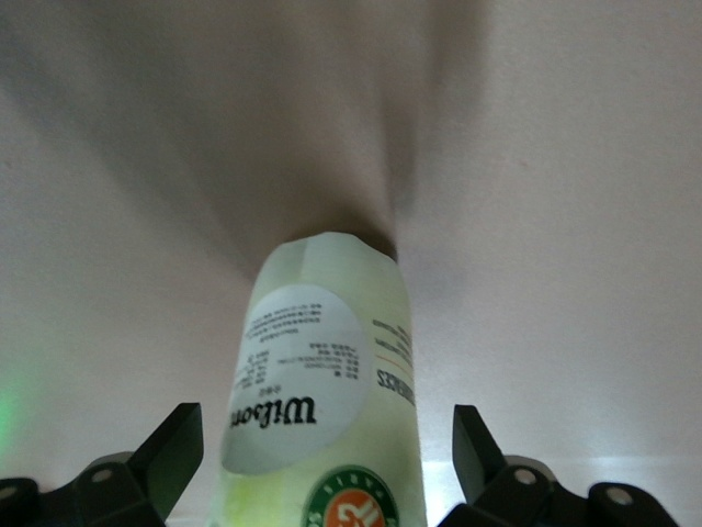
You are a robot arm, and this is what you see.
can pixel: [330, 384]
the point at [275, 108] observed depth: 0.149 m
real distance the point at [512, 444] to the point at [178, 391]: 0.295 m
